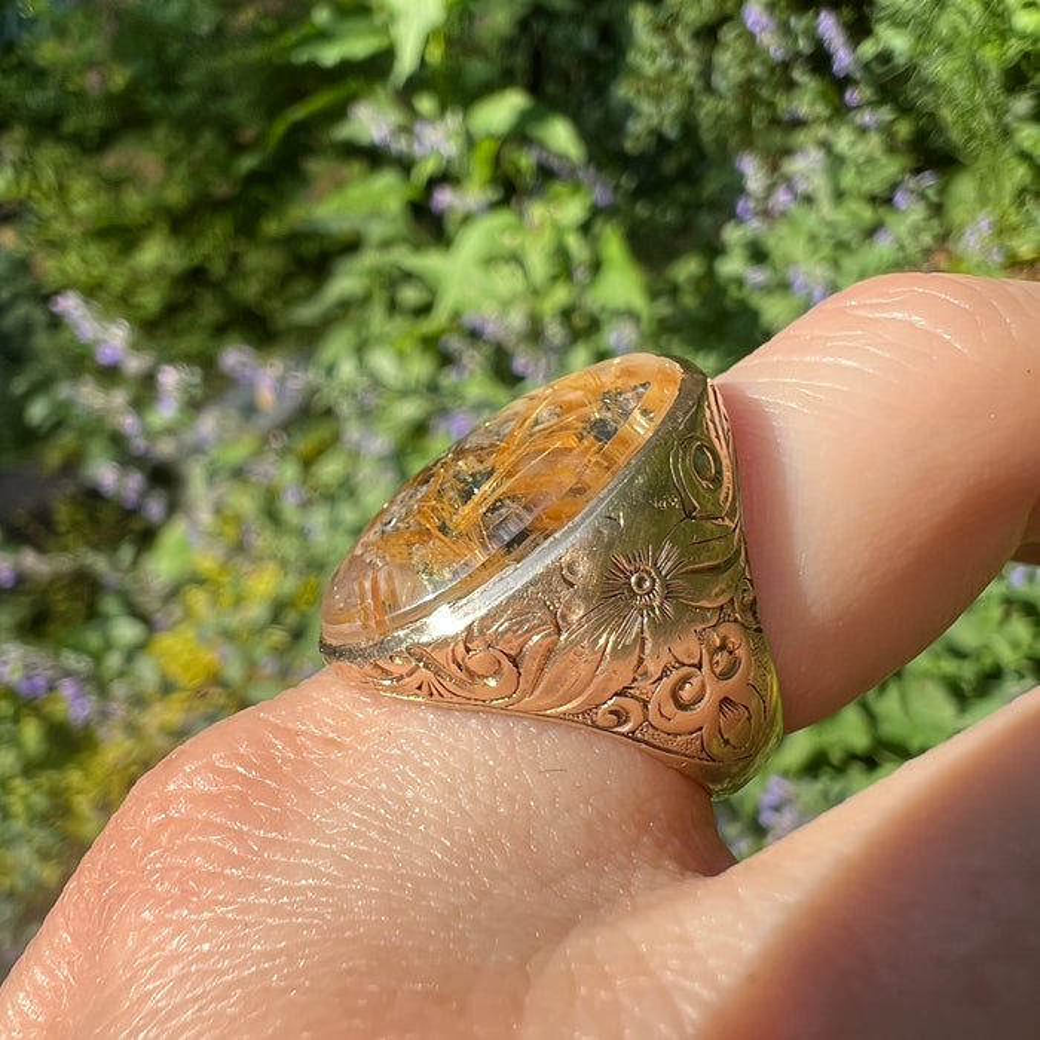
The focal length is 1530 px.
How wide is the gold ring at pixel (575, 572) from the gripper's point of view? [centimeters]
I'd put it at 1.9 cm.

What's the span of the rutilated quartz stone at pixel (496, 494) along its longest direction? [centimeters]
Best guess, 2.2 cm.

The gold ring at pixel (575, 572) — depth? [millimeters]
Around 72 mm.

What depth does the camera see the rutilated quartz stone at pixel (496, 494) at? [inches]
Looks like 3.0 in.

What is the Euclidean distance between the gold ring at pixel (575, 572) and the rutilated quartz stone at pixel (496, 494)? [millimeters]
Estimated: 6 mm.

